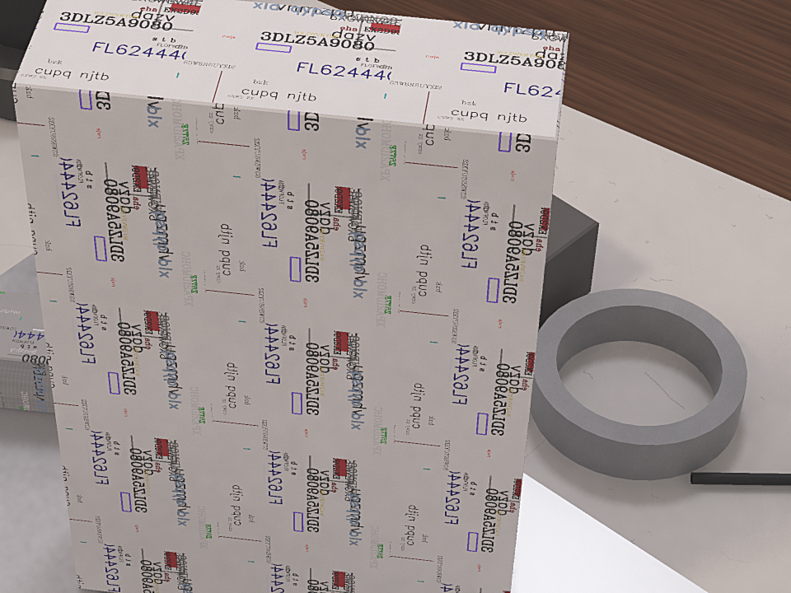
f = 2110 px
Question: depth of the point at [255, 217]
Roughly is fine.
Answer: approximately 73 cm

Question: depth of the box at pixel [289, 289]
Roughly is fine.
Answer: approximately 75 cm

Question: depth of the point at [316, 581]
Roughly is fine.
Answer: approximately 87 cm

Question: depth of the point at [427, 353]
Roughly is fine.
Answer: approximately 77 cm

